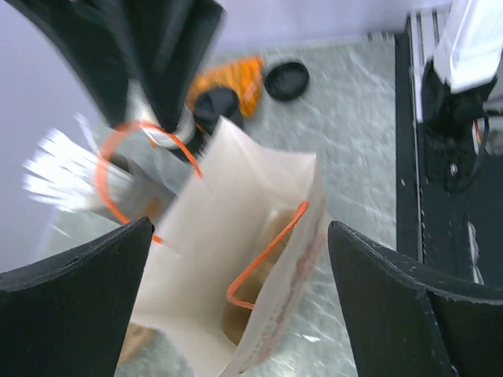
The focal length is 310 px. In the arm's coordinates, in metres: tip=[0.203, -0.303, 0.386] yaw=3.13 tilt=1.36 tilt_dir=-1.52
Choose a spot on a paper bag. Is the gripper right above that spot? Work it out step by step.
Paper bag: pixel (212, 231)
Spot straight below the gripper: (315, 308)
Offset right in the image ≈ -0.099 m
Offset up in the image ≈ 0.071 m
Image right, in the arm's axes = (cos(yaw), sin(yaw)) = (cos(3.13), sin(3.13)) = (-1.000, 0.012)
Image up, in the arm's axes = (-sin(yaw), cos(yaw)) = (-0.012, -1.000)
Move = offset right * image right + offset up * image up = -0.099 * (-1.000, 0.012) + 0.071 * (-0.012, -1.000) = (0.098, -0.072) m
Target = tip + move = (0.203, -0.303) + (0.098, -0.072) = (0.301, -0.375) m
Length of the move = sqrt(0.098^2 + (-0.072)^2) = 0.122 m
Lined up (within 0.02 m)? 0.122 >= 0.02, so no
